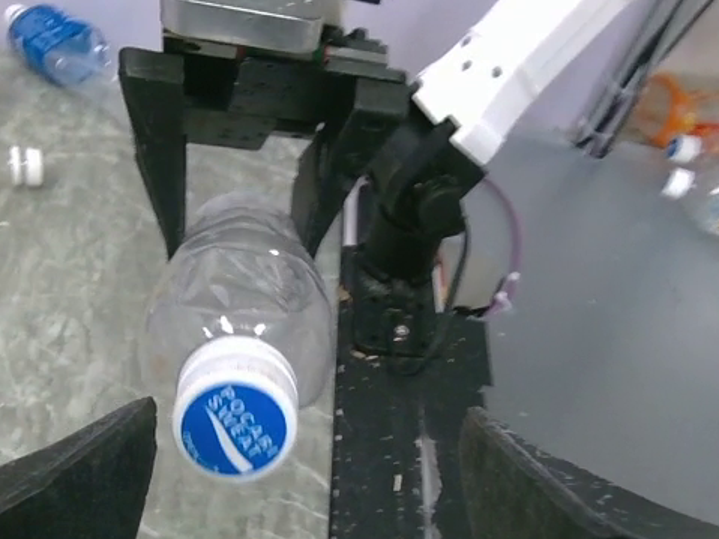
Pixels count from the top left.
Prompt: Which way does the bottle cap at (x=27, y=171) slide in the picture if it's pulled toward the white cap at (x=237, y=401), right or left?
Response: Right

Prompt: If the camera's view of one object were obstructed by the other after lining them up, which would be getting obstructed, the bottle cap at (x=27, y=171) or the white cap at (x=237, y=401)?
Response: The bottle cap

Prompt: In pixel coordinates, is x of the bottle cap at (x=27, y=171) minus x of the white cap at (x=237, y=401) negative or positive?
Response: Negative

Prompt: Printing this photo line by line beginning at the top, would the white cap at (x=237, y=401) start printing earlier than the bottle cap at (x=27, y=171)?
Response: No

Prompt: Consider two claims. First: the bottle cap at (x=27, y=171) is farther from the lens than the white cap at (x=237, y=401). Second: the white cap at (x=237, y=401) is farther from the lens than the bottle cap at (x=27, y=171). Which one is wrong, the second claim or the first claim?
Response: The second claim

